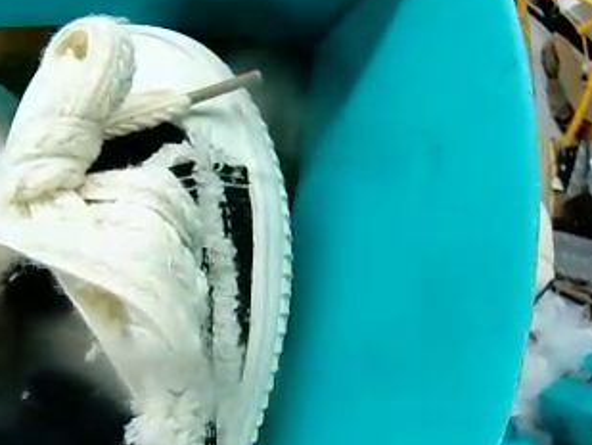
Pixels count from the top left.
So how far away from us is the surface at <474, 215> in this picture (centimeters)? 9.5 cm from the camera.
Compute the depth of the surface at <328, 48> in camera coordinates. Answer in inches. The depth is 7.7 in.
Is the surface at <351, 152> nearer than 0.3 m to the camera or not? yes
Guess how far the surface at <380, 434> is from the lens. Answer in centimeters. Estimated at 10.4 cm.
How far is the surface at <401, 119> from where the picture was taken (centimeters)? 13.0 cm.
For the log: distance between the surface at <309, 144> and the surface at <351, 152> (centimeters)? ~4.2 cm
